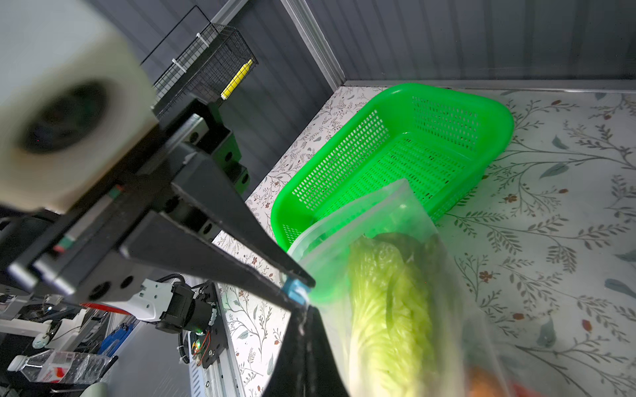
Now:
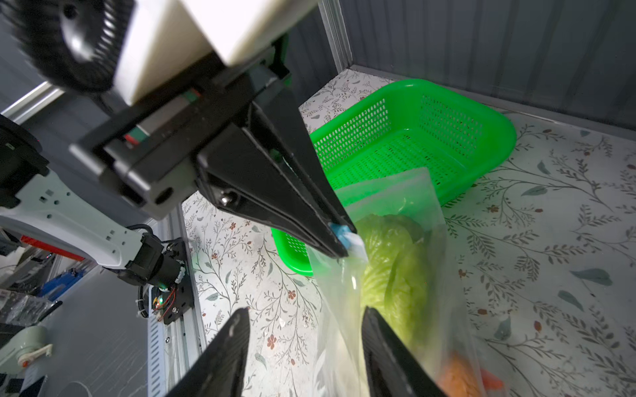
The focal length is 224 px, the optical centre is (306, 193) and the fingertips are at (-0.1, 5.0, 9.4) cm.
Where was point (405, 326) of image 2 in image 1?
[412, 353]
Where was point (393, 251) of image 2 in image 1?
[387, 274]
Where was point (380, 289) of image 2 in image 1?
[381, 315]
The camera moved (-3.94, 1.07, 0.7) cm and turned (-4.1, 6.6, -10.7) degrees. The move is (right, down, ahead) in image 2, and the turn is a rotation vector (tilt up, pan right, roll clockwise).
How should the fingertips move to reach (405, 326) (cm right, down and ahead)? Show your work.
Match in image 1: (412, 353)
Lens distortion: small
With the camera's turn undone = (412, 353) rotated by (4.1, -6.6, 10.7) degrees = (351, 338)
Disparity in x = 351 - 405 = -54 px
Pixels from centre = 351 - 306 = 45 px
Depth = (focal length * move right - pixels from centre * move ahead) / disparity = (224 * (-3.94) - 45 * 0.7) / (-54) = (-882.56 - 31.5) / (-54) = -914.06 / (-54) = 16.9 cm
Right of the camera ~ 7.5 cm
Down from the camera ~ 9.4 cm
Offset = (right, down, depth) - fingertips = (7.5, 9.4, 16.9) - (-0.1, 5.0, 9.4) = (7.6, 4.4, 7.5) cm
Would the fingertips close on that exact spot? no
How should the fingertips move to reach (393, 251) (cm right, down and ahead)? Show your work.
Match in image 1: (387, 274)
Lens distortion: small
With the camera's turn undone = (387, 274) rotated by (4.1, -6.6, 10.7) degrees = (344, 265)
Disparity in x = 344 - 393 = -49 px
Pixels from centre = 344 - 306 = 38 px
Depth = (focal length * move right - pixels from centre * move ahead) / disparity = (224 * (-3.94) - 38 * 0.7) / (-49) = (-882.56 - 26.6) / (-49) = -909.16 / (-49) = 18.6 cm
Right of the camera ~ 7.3 cm
Down from the camera ~ 4.6 cm
Offset = (right, down, depth) - fingertips = (7.3, 4.6, 18.6) - (-0.1, 5.0, 9.4) = (7.4, -0.4, 9.2) cm
Would the fingertips close on that exact spot? no
